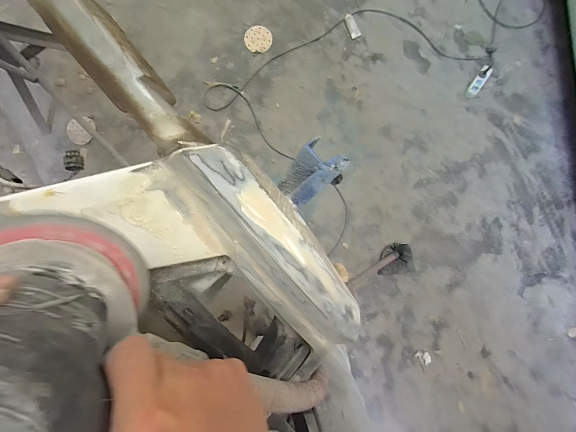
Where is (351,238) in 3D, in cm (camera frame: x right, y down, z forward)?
(32.4, 11.6, 129.3)

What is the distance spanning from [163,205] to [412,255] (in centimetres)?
132.8

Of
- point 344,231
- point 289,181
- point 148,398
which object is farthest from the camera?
point 344,231

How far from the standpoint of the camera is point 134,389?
0.123m

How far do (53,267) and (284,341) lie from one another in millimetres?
293

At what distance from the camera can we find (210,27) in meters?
1.339

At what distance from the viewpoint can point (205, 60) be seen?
1.303 metres

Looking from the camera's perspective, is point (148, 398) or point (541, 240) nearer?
point (148, 398)

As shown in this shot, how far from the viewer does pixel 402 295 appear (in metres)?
1.298

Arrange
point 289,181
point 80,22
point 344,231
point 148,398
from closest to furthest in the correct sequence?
1. point 148,398
2. point 80,22
3. point 289,181
4. point 344,231

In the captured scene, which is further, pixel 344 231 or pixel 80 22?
pixel 344 231

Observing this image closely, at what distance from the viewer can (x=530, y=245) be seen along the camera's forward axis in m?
1.341

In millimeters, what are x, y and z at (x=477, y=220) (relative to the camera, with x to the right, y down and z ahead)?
(1016, 26, 1356)

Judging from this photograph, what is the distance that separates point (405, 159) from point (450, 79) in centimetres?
53.1

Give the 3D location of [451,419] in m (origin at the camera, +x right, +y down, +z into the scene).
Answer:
(0.809, 1.008, 1.253)

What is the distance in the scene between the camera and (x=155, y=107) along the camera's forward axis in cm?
22.4

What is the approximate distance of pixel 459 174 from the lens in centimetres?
135.7

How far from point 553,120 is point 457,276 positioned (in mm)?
1070

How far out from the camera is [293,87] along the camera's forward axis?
131.9 centimetres

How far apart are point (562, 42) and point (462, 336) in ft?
5.452

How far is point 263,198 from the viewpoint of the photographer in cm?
25.5

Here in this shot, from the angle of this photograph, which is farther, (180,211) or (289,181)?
(289,181)

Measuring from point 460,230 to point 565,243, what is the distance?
584mm
